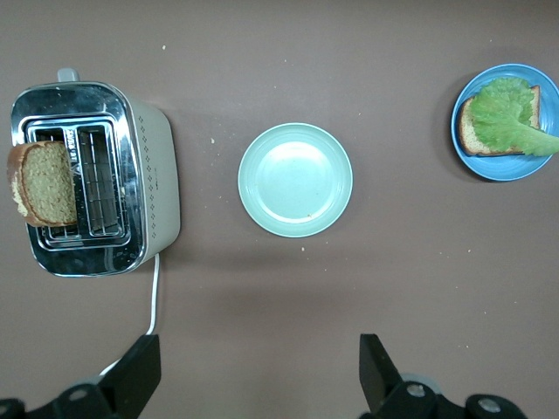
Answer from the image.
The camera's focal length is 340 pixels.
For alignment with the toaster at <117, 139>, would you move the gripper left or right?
Left
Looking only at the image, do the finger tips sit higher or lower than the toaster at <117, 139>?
Lower
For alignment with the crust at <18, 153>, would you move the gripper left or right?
Left
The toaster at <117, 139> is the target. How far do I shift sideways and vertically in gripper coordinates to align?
7.7in to the left, then 5.2in up
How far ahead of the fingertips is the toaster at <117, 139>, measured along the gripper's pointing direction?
Around 10.5in
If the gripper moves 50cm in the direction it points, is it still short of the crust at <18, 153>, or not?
No
